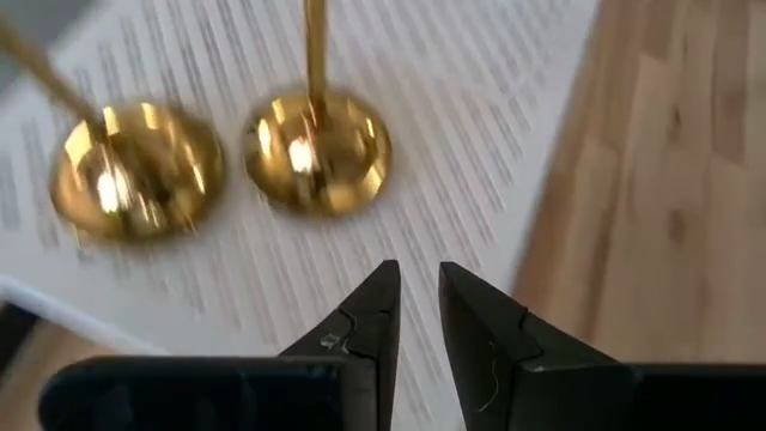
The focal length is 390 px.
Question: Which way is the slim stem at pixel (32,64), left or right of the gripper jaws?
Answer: left

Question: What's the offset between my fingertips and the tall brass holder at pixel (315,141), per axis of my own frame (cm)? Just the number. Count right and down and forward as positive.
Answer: [-4.0, -3.1, +7.0]

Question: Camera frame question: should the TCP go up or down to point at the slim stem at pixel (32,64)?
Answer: up

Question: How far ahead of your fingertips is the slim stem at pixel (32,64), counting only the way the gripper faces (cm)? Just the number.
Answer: 0.9

